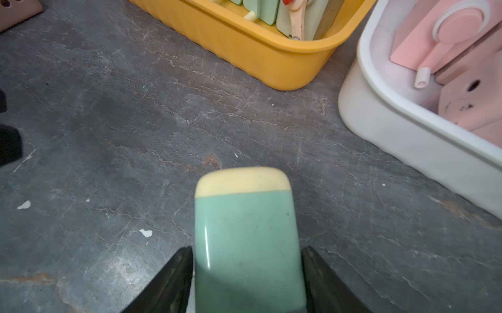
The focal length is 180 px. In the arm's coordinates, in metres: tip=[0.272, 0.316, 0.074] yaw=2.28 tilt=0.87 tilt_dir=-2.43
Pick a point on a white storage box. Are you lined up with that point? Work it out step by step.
White storage box: pixel (382, 113)
Going straight down, the gripper lands at: (246, 255)
Gap right in the image ≈ 0.107 m
Gap up in the image ≈ 0.093 m
Image right, in the arm's axes = (cos(yaw), sin(yaw)) = (cos(2.28), sin(2.28)) = (-0.651, 0.759)
Image up, in the arm's axes = (-sin(yaw), cos(yaw)) = (-0.759, -0.651)
Move = gap right · image right + gap up · image up = 0.107 · (-0.651, 0.759) + 0.093 · (-0.759, -0.651) = (-0.140, 0.021) m
New position = tip + move = (0.272, 0.316) + (-0.140, 0.021) = (0.132, 0.337) m
Length of the move = √((-0.140)² + 0.021²) = 0.142 m
Lined up (within 0.02 m)? 0.142 ≥ 0.02, so no
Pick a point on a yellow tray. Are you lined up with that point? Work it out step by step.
Yellow tray: pixel (285, 62)
Going straight down, the gripper lands at: (246, 255)
Gap right in the image ≈ 0.034 m
Gap up in the image ≈ 0.144 m
Image right, in the arm's axes = (cos(yaw), sin(yaw)) = (cos(2.28), sin(2.28)) = (-0.651, 0.759)
Image up, in the arm's axes = (-sin(yaw), cos(yaw)) = (-0.759, -0.651)
Move = gap right · image right + gap up · image up = 0.034 · (-0.651, 0.759) + 0.144 · (-0.759, -0.651) = (-0.131, -0.068) m
New position = tip + move = (0.272, 0.316) + (-0.131, -0.068) = (0.141, 0.248) m
Length of the move = √((-0.131)² + (-0.068)²) = 0.148 m
Lined up (within 0.02 m)? 0.148 ≥ 0.02, so no
